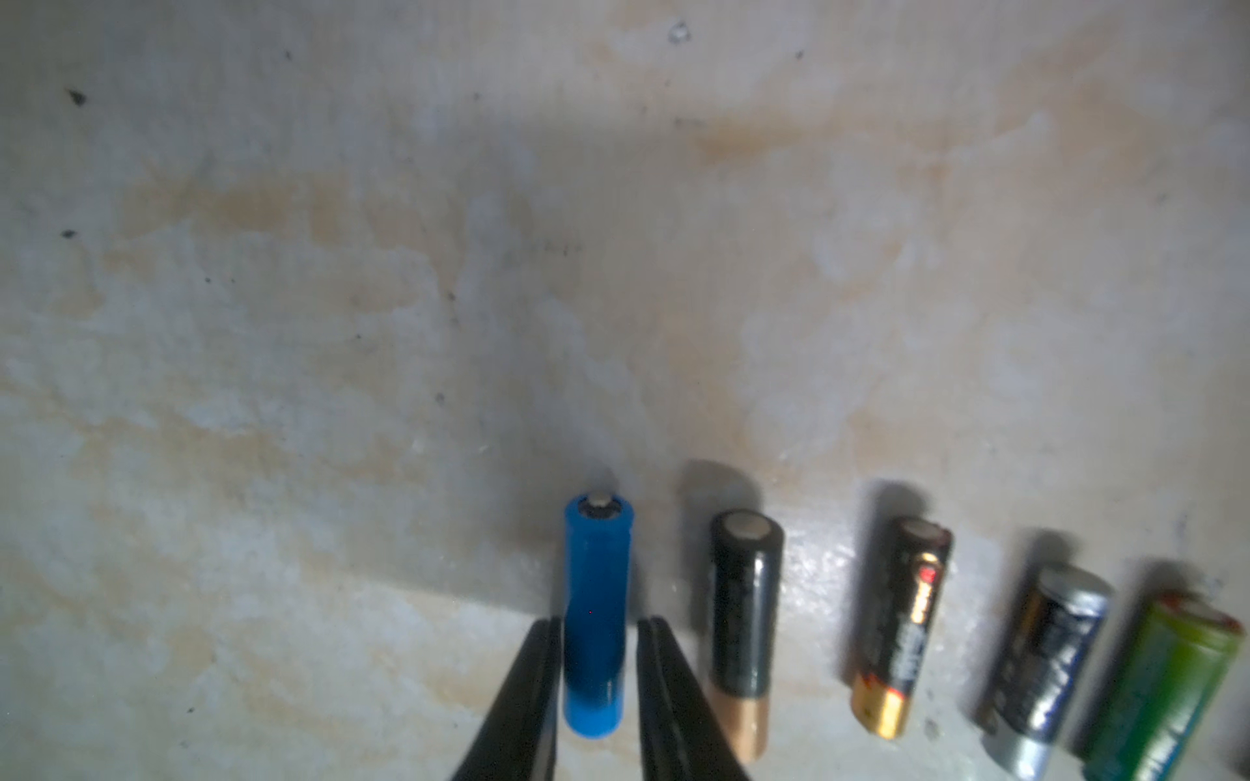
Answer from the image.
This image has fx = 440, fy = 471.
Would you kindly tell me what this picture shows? A dark two-fingered gripper is positioned around a blue battery, with a row of other batteries beside it on a mottled pale surface.
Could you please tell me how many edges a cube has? Twelve edges
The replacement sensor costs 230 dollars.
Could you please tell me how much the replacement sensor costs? 230 dollars
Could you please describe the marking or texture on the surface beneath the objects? Mottled, with tan patches and dark specks
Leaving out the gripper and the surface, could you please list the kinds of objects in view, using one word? Batteries
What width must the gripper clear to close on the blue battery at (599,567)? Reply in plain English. 1.3 cm wide.
